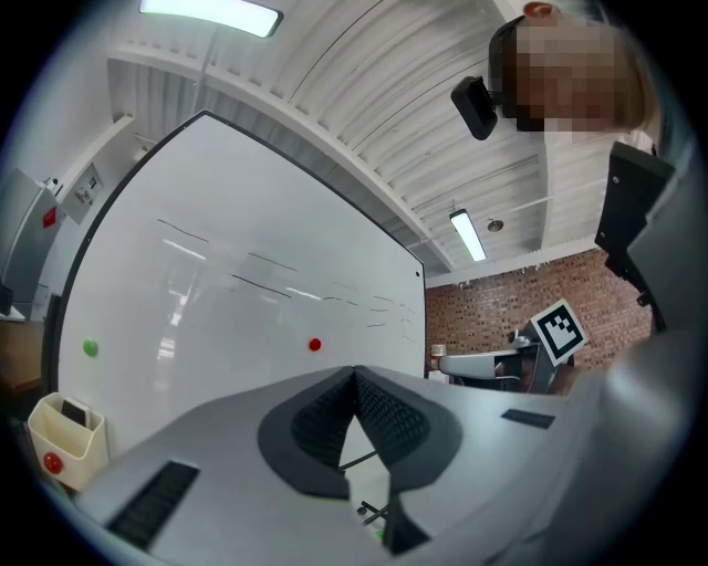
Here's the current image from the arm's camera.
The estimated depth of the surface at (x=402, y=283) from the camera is 837 millimetres.
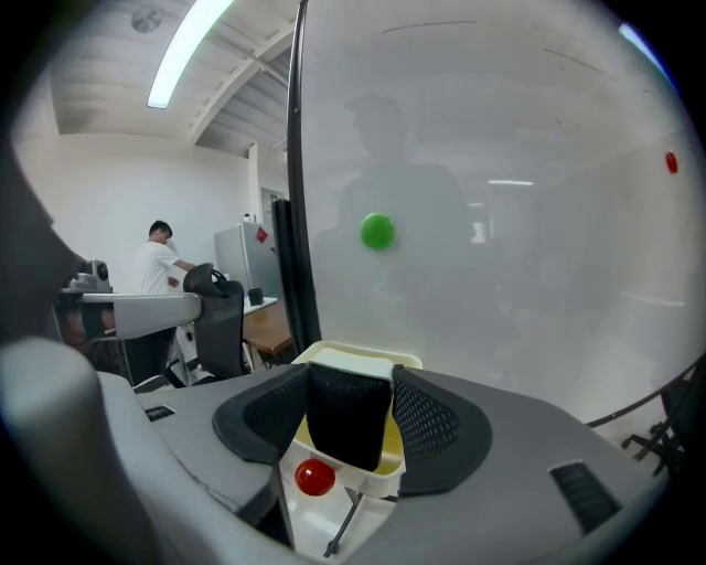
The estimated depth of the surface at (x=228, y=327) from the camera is 696 millimetres.
